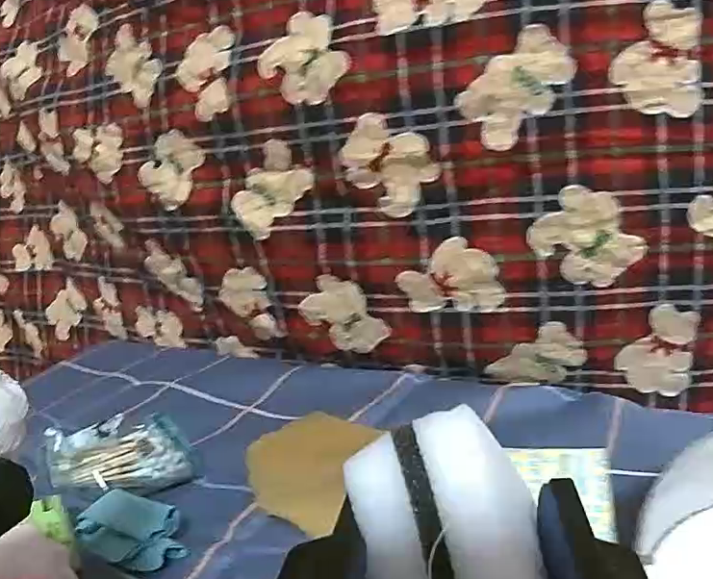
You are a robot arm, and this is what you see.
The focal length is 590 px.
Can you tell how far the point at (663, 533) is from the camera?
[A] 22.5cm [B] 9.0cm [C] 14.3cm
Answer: [A]
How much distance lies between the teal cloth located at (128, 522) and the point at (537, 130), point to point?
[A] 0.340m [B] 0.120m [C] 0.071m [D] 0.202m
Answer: [A]
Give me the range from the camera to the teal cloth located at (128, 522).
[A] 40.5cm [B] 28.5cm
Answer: [B]
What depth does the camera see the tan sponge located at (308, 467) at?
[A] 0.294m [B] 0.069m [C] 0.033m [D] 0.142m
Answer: [A]
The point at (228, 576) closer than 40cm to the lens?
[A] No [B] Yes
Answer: [B]
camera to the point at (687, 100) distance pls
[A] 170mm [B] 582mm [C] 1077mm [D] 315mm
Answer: [D]
